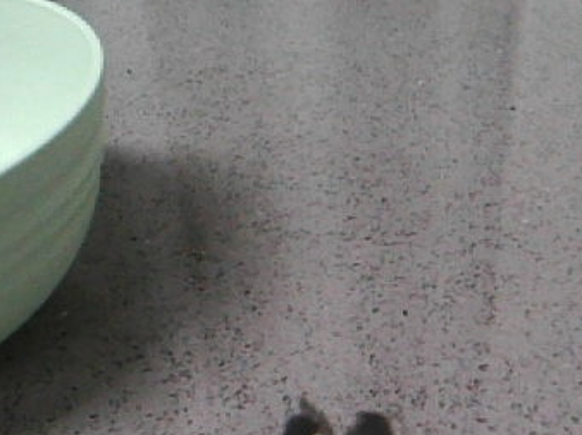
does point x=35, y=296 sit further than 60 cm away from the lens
No
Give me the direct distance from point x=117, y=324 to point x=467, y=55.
Approximately 28.8 cm
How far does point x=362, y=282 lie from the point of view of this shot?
Approximately 33.5 cm
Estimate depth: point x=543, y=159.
Approximately 40.4 cm
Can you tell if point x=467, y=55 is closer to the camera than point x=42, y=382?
No
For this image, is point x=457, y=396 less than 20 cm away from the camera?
No
